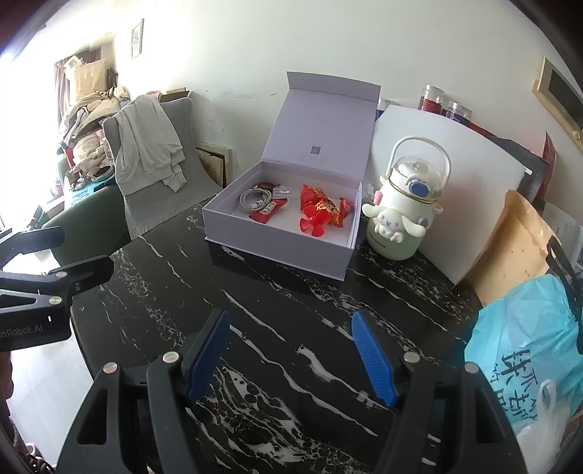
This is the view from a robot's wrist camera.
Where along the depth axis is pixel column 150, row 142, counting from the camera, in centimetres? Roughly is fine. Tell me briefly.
In camera coordinates, pixel column 150, row 142 has a depth of 73 cm.
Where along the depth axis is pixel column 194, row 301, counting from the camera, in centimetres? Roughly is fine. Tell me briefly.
In camera coordinates, pixel column 194, row 301 has a depth of 26 cm.
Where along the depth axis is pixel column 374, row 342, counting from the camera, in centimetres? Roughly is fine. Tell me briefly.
In camera coordinates, pixel column 374, row 342 has a depth of 8 cm.
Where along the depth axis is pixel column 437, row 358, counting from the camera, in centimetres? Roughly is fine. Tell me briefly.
In camera coordinates, pixel column 437, row 358 has a depth of 22 cm.
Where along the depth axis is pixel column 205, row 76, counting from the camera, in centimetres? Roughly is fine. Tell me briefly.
In camera coordinates, pixel column 205, row 76 has a depth of 79 cm.
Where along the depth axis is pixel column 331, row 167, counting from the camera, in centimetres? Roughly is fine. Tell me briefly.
In camera coordinates, pixel column 331, row 167 has a depth of 44 cm.
